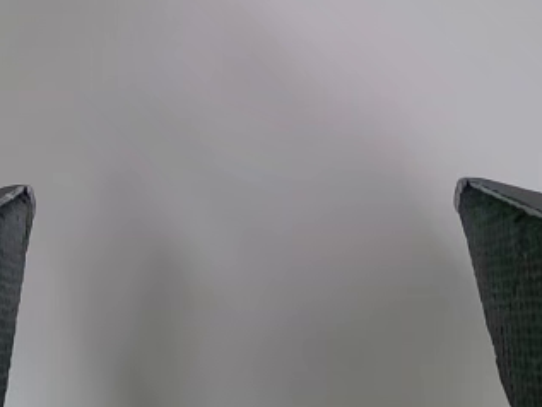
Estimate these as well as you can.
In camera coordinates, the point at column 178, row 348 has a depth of 15.3 cm.
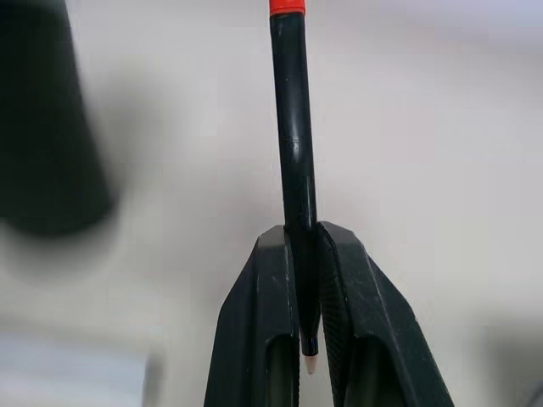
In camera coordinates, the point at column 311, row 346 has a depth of 9.4 cm.
